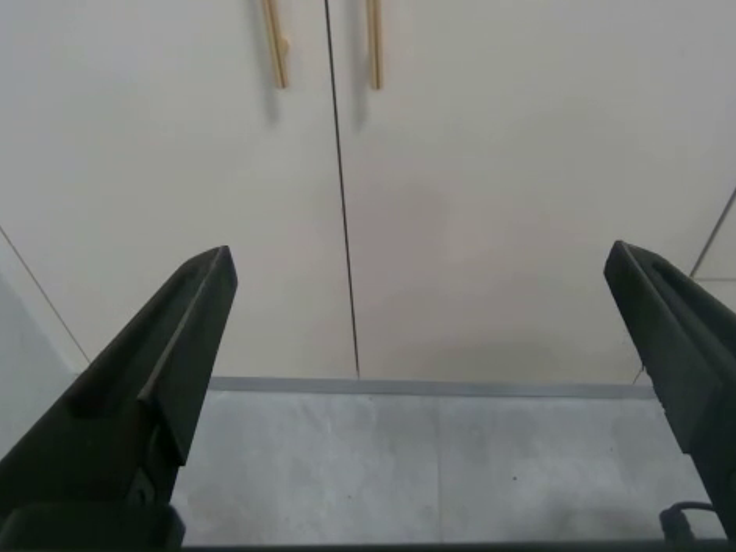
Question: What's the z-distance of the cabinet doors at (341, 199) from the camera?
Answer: The cabinet doors at (341, 199) sits about 527 mm away.

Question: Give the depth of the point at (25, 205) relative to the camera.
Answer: The camera is 545 mm from the point at (25, 205).

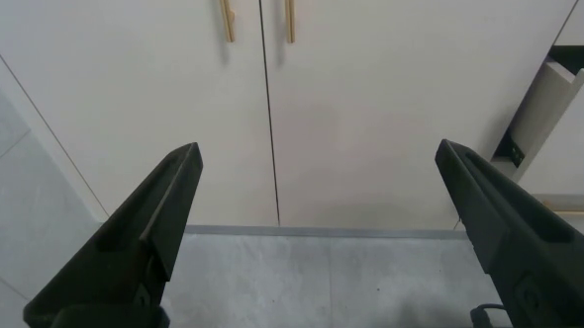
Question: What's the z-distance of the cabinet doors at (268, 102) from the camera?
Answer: The cabinet doors at (268, 102) sits about 509 mm away.

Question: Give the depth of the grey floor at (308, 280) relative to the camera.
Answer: The camera is 732 mm from the grey floor at (308, 280).

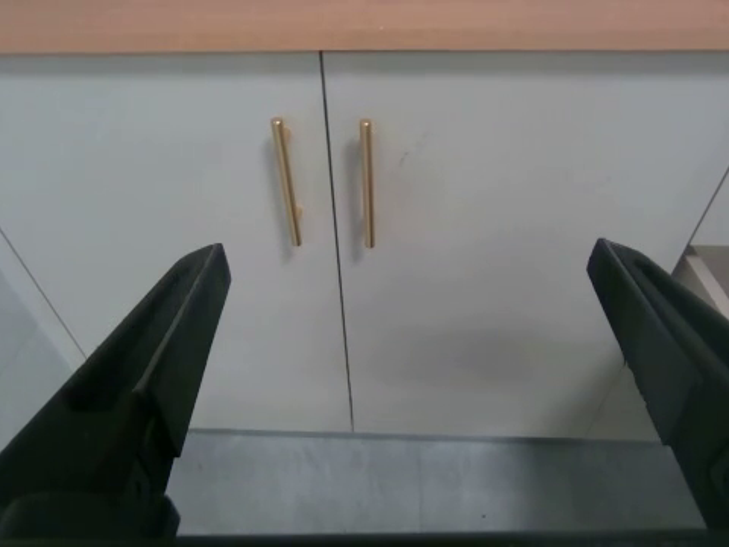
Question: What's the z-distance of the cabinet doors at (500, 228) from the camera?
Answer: The cabinet doors at (500, 228) sits about 540 mm away.

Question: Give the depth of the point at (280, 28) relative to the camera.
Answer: The camera is 399 mm from the point at (280, 28).

